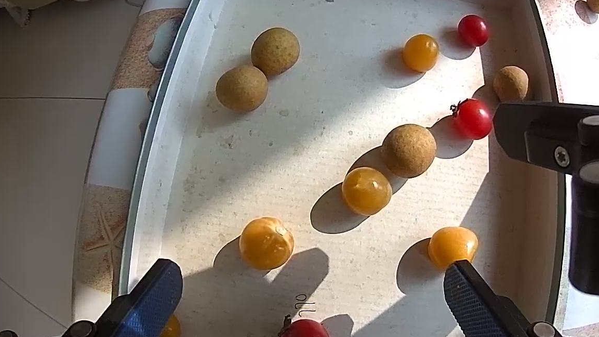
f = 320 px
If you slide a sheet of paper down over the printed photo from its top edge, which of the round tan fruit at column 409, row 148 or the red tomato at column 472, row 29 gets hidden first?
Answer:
the red tomato
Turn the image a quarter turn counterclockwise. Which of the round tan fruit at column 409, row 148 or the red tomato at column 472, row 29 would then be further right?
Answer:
the round tan fruit
